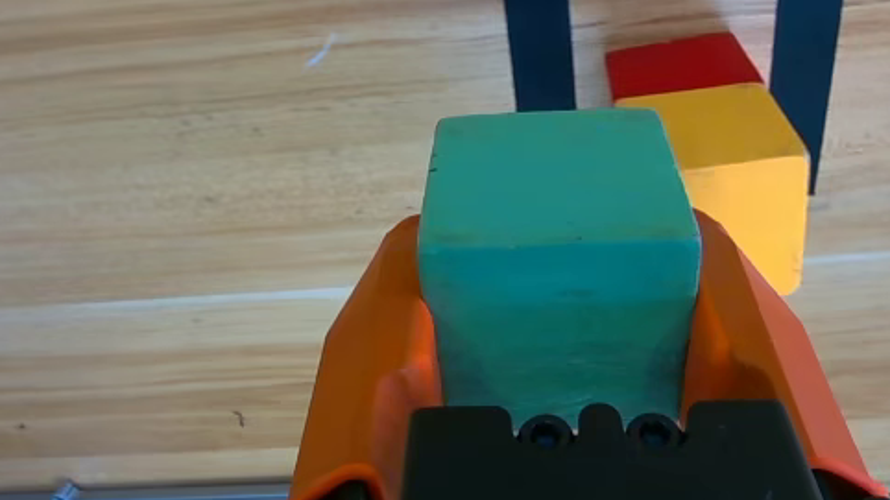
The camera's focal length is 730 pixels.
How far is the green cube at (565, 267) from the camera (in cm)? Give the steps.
True size: about 4.1 cm
Edge pixels: (419, 273), (700, 263)
Size in pixels = sqrt((700 - 419)^2 + (273 - 263)^2) = 281 px
Distance = focal length * true size / size in pixels = 730 * 4.1 / 281 = 10.7 cm
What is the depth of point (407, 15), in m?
0.223
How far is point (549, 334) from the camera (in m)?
0.111
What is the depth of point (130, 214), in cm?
26.7
